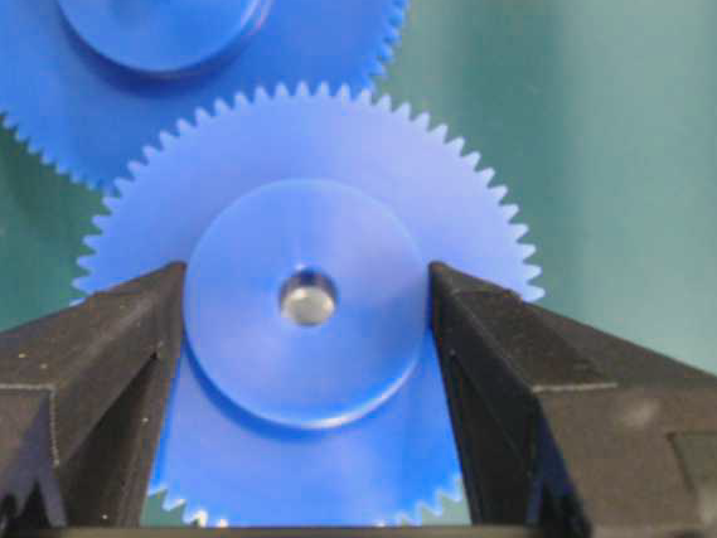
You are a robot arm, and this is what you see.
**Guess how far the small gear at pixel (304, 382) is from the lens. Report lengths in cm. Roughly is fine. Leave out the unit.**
14

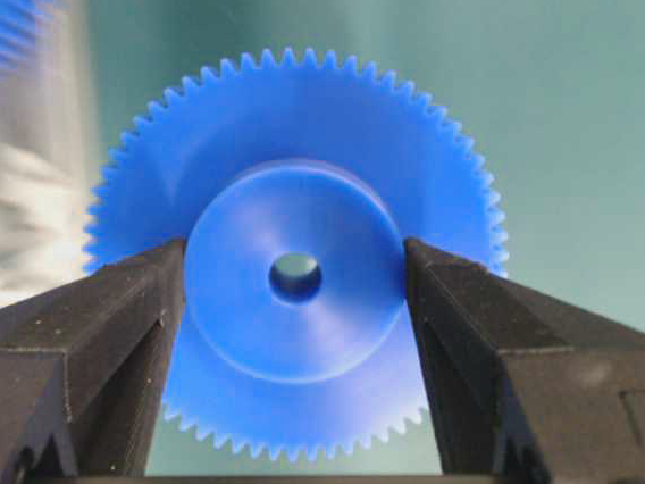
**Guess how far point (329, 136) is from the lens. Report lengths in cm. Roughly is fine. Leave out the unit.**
15

